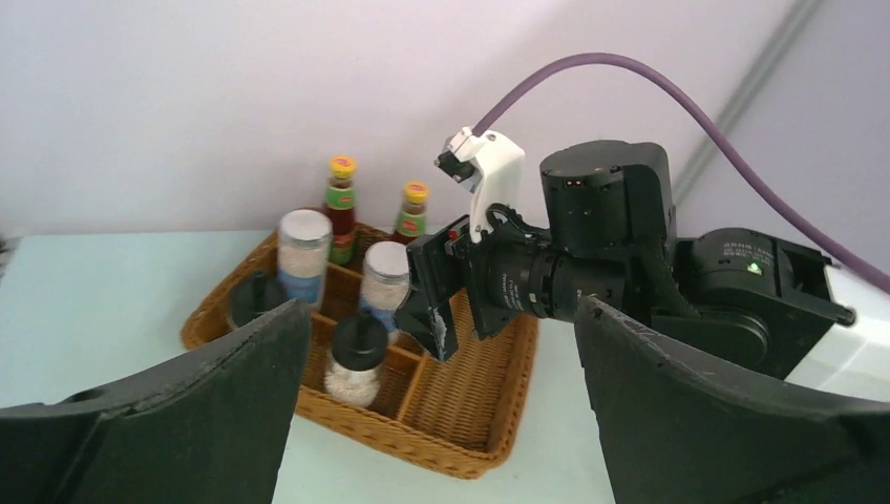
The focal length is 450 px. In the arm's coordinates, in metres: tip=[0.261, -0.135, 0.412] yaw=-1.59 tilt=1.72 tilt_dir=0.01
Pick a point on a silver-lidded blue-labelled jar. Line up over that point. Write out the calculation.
Silver-lidded blue-labelled jar: pixel (304, 226)
Going straight down, the gripper lands: below the image
Offset right in the image ≈ -0.114 m
Offset up in the image ≈ 0.319 m
Image right, in the arm's axes = (cos(yaw), sin(yaw)) = (cos(-1.59), sin(-1.59)) = (-0.019, -1.000)
Image up, in the arm's axes = (-sin(yaw), cos(yaw)) = (1.000, -0.019)
Move = offset right * image right + offset up * image up = -0.114 * (-0.019, -1.000) + 0.319 * (1.000, -0.019) = (0.321, 0.108) m
Goal = tip + move = (0.261, -0.135) + (0.321, 0.108) = (0.582, -0.027) m
Length of the move = sqrt(0.321^2 + 0.108^2) = 0.339 m
Already lined up (within 0.02 m)? 0.339 >= 0.02, so no
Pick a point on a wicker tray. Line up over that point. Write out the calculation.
Wicker tray: pixel (440, 420)
Going straight down, the gripper lands: below the image
Offset right in the image ≈ 0.080 m
Offset up in the image ≈ 0.175 m
Image right, in the arm's axes = (cos(yaw), sin(yaw)) = (cos(-1.59), sin(-1.59)) = (-0.019, -1.000)
Image up, in the arm's axes = (-sin(yaw), cos(yaw)) = (1.000, -0.019)
Move = offset right * image right + offset up * image up = 0.080 * (-0.019, -1.000) + 0.175 * (1.000, -0.019) = (0.173, -0.083) m
Goal = tip + move = (0.261, -0.135) + (0.173, -0.083) = (0.434, -0.218) m
Length of the move = sqrt(0.173^2 + (-0.083)^2) = 0.192 m
Already lined up (within 0.02 m)? 0.192 >= 0.02, so no
